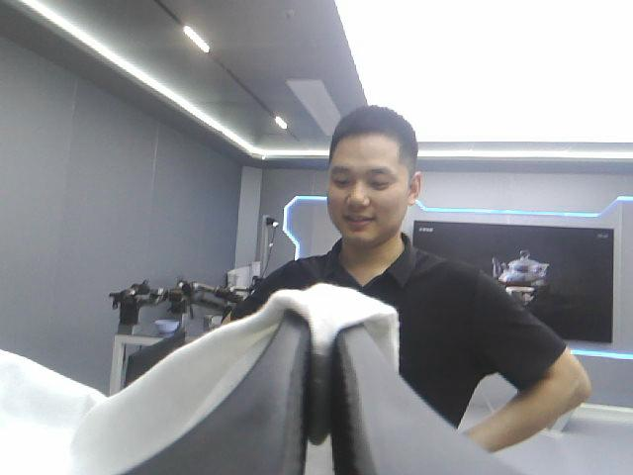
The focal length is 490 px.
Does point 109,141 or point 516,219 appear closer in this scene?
point 109,141

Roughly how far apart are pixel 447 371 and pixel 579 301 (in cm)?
289.7

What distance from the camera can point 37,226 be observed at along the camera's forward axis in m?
2.24

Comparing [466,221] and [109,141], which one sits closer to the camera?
[109,141]

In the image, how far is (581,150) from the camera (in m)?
3.23

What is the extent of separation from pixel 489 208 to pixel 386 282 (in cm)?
286.1

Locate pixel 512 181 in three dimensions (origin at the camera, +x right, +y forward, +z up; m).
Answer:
(1.408, 3.505, 0.236)

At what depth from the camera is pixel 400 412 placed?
0.08 m

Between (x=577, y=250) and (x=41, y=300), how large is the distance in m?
3.22

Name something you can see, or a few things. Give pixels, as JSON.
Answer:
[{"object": "T-shirt", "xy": [199, 387]}]

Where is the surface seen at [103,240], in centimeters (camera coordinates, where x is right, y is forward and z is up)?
(-112.5, 260.8, -13.9)

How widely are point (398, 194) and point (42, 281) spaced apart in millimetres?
2043

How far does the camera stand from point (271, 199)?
3.98 m

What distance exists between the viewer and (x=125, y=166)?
8.985 feet

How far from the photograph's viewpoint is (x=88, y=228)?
8.242ft

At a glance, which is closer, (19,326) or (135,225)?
(19,326)

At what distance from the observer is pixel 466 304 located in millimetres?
859

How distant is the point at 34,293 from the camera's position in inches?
87.85
